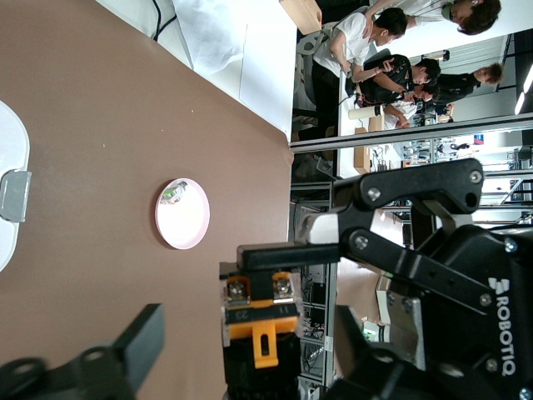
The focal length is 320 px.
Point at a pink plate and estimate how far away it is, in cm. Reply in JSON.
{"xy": [183, 212], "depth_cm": 82.5}
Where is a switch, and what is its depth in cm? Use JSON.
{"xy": [261, 321], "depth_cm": 12.5}
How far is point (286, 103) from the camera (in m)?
1.38
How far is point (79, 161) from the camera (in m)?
0.62
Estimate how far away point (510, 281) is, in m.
0.14
